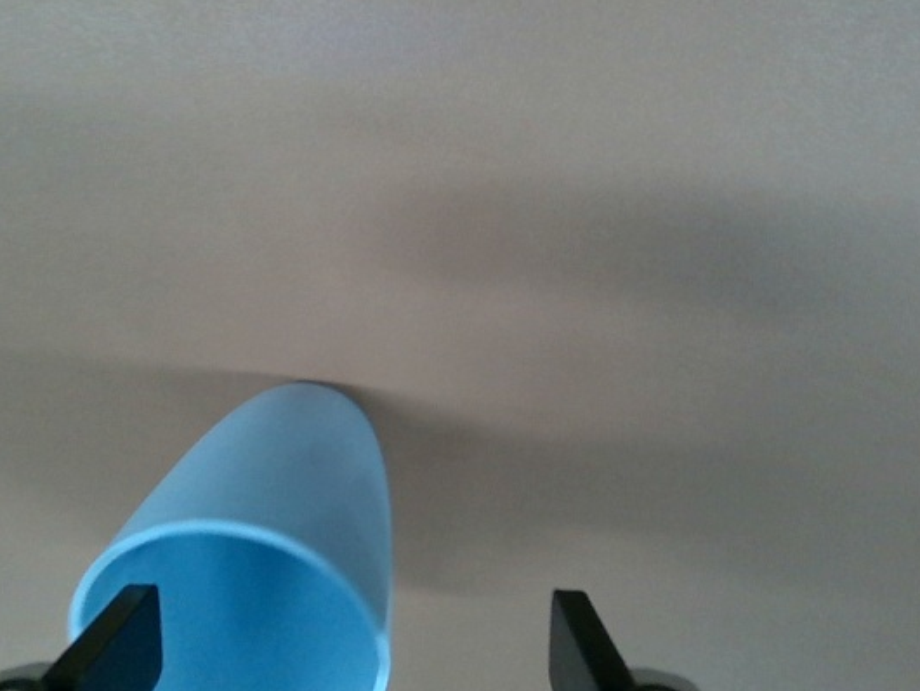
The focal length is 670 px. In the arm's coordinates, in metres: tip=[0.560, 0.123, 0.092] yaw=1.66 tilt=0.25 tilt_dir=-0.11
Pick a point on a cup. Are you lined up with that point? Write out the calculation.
Cup: pixel (264, 533)
Where the gripper would land: (373, 521)
Offset right in the image ≈ -0.020 m
Offset up in the image ≈ 0.026 m
Image right, in the arm's axes = (cos(yaw), sin(yaw)) = (cos(1.66), sin(1.66)) = (-0.089, 0.996)
Image up, in the arm's axes = (-sin(yaw), cos(yaw)) = (-0.996, -0.089)
Move = offset right * image right + offset up * image up = -0.020 * (-0.089, 0.996) + 0.026 * (-0.996, -0.089) = (-0.024, -0.022) m
New position = tip + move = (0.560, 0.123) + (-0.024, -0.022) = (0.536, 0.101) m
Distance to move = sqrt((-0.024)^2 + (-0.022)^2) = 0.033 m
Lined up (within 0.02 m)? 0.033 >= 0.02, so no
